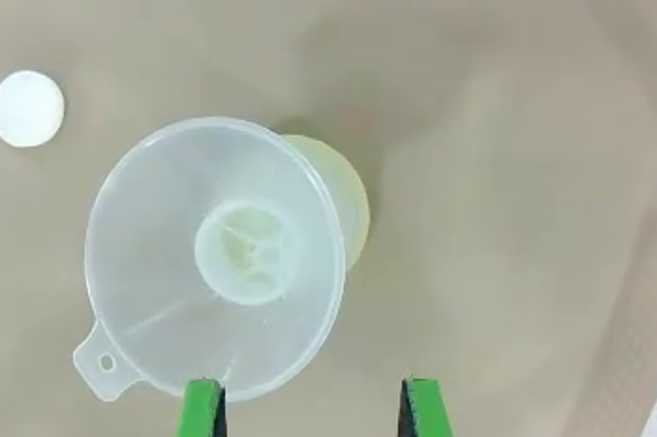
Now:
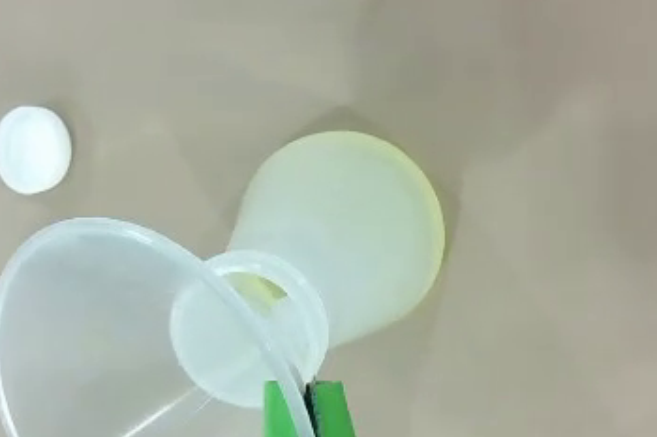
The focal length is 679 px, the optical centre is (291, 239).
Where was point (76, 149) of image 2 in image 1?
[67, 114]
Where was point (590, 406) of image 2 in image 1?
[470, 368]
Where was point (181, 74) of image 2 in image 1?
[174, 65]
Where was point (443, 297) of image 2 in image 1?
[364, 270]
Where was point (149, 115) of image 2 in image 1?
[140, 95]
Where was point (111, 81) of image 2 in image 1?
[111, 62]
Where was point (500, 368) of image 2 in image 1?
[402, 331]
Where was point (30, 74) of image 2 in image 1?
[36, 43]
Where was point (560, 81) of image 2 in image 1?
[474, 116]
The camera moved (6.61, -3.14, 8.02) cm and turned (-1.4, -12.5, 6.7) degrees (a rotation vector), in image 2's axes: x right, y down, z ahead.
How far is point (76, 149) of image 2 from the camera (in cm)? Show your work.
Same point in image 1: (67, 114)
Lens distortion: too large to triangulate
Depth ≈ 39.5 cm
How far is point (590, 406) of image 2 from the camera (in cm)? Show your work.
Same point in image 1: (470, 368)
Lens distortion: too large to triangulate
Depth ≈ 33.0 cm
